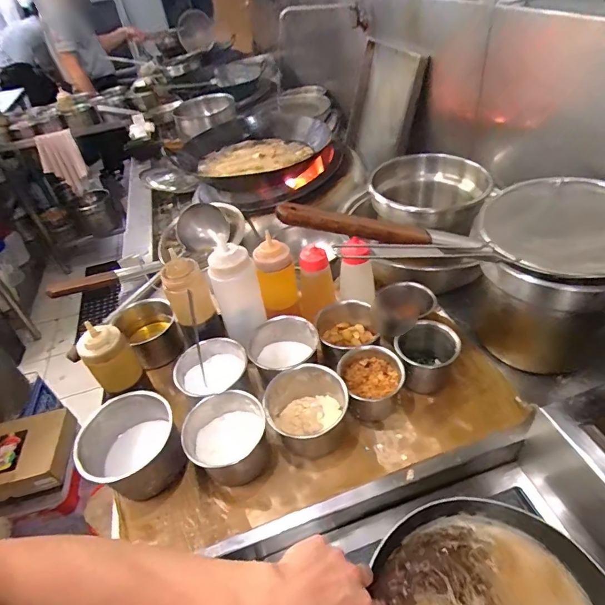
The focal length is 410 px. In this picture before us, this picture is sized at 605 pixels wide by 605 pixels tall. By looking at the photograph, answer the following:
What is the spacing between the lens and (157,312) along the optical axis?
0.828 m

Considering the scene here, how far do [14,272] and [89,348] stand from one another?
1.627 meters

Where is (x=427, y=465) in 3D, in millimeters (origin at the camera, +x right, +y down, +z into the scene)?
(183, 238, 595)

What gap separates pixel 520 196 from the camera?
2.224ft

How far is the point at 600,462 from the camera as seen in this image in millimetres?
506

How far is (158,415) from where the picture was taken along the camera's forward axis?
663 millimetres

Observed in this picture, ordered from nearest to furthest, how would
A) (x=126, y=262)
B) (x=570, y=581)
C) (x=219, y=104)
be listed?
(x=570, y=581) → (x=126, y=262) → (x=219, y=104)

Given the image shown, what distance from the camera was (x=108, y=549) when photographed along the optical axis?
0.330 metres

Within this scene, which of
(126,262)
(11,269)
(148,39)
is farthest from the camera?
(148,39)

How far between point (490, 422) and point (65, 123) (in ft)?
6.337

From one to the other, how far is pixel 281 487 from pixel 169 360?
0.344 metres

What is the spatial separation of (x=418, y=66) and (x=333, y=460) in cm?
96.1

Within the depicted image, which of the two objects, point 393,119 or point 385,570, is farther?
point 393,119

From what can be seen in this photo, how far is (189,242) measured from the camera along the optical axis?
1.107 metres

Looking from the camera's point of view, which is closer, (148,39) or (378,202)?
(378,202)

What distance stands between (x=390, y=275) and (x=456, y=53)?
53.1 centimetres

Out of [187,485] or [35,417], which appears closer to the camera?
[187,485]

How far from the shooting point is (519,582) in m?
0.490

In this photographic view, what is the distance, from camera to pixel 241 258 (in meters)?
0.643

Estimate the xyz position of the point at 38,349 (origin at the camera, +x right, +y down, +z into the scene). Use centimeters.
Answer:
(-133.9, 23.9, 206.5)

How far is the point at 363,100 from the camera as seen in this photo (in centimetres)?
147.2

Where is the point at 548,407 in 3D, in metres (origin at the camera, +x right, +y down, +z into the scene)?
(0.337, 0.144, 0.558)

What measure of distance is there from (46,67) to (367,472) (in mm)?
2365
